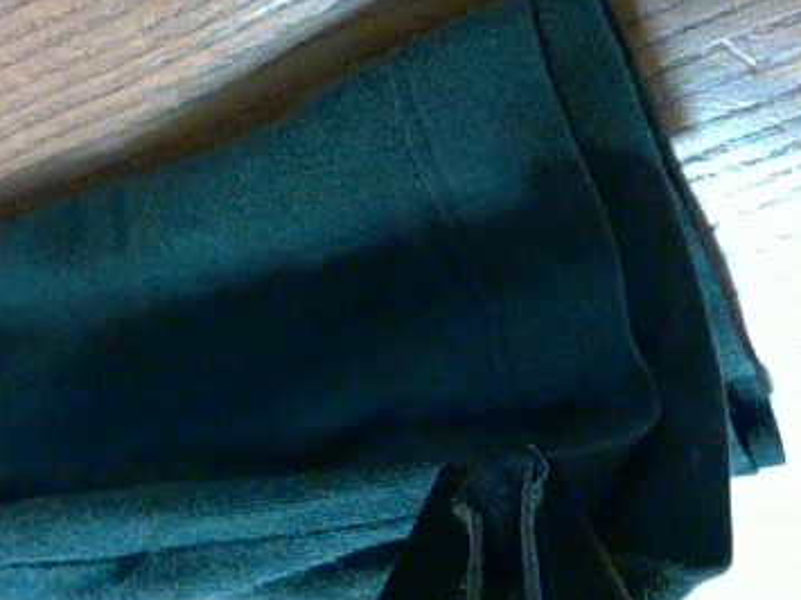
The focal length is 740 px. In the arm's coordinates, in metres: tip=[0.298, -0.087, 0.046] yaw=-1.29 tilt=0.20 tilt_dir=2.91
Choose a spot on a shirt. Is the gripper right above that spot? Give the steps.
Shirt: at (456, 278)
Going straight down, the gripper lands at: (524, 288)
Error right in the image ~ -0.014 m
Error up in the image ~ -0.001 m
Image right, in the arm's axes = (cos(yaw), sin(yaw)) = (cos(-1.29), sin(-1.29)) = (0.277, -0.961)
Image up, in the arm's axes = (-sin(yaw), cos(yaw)) = (0.961, 0.277)
Move = error right * image right + error up * image up = -0.014 * (0.277, -0.961) + (-0.001) * (0.961, 0.277) = (-0.005, 0.013) m
Target = tip + move = (0.298, -0.087) + (-0.005, 0.013) = (0.293, -0.074) m
Length of the move = sqrt((-0.005)**2 + 0.013**2) = 0.014 m
Lined up (within 0.02 m)? 0.014 < 0.02, so yes
